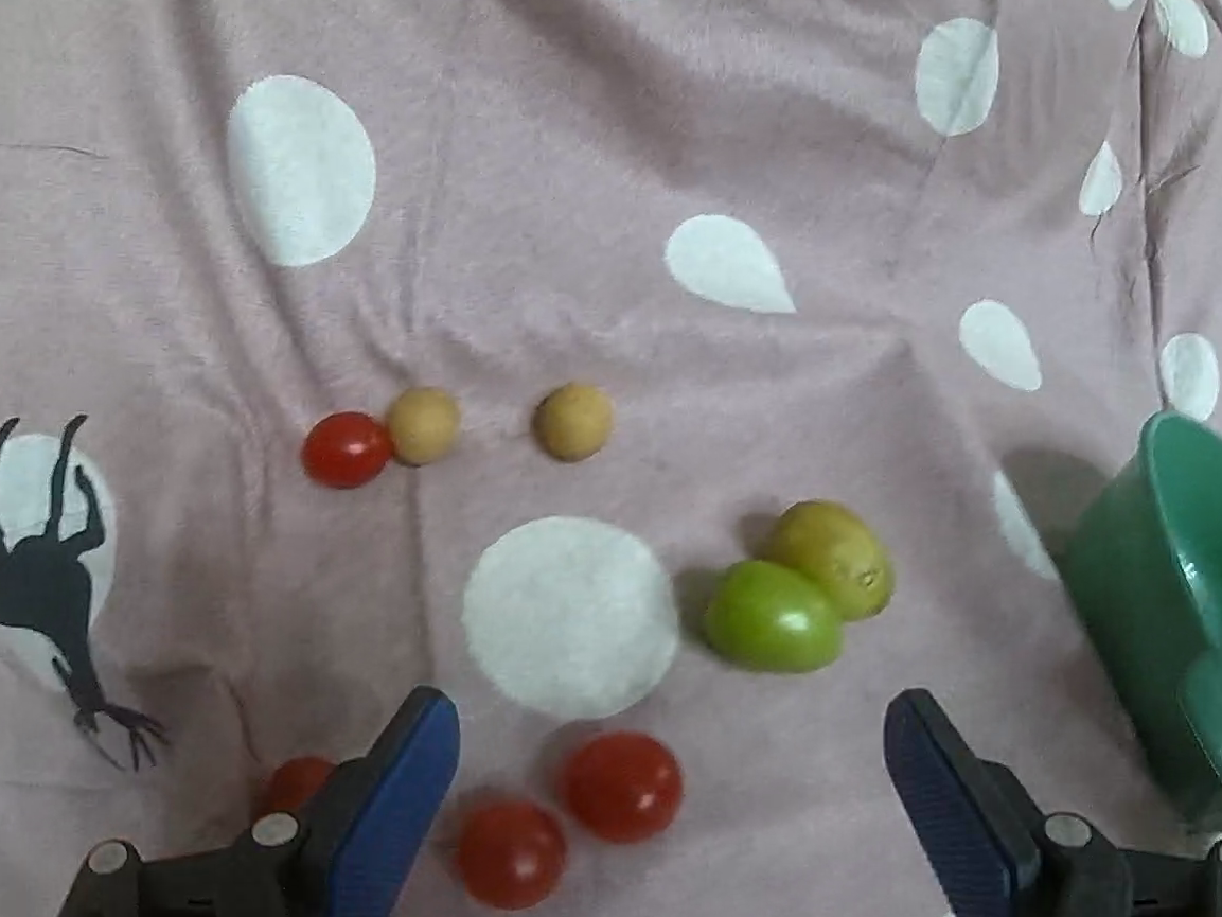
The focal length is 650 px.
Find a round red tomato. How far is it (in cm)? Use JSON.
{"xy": [621, 783], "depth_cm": 15.3}
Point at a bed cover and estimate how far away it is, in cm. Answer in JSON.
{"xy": [850, 152], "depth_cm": 28.5}
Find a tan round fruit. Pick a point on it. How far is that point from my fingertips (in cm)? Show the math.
Where the fingertips would meet: pixel (677, 697), depth ≈ 13.1 cm
Tan round fruit: pixel (573, 419), depth ≈ 22.6 cm
Ahead = object depth - fingertip depth = 22.6 - 13.1 = 9.5 cm
Right of the fingertips ≈ -3.7 cm
Down from the fingertips ≈ -7.3 cm
Total distance = √(ahead² + right² + down²) = √(9.5² + (-3.7)² + (-7.3)²) = 12.5 cm
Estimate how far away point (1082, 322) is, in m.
0.40
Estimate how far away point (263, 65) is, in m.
0.15
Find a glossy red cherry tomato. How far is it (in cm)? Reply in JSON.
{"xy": [344, 453], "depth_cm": 19.4}
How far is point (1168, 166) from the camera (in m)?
0.35
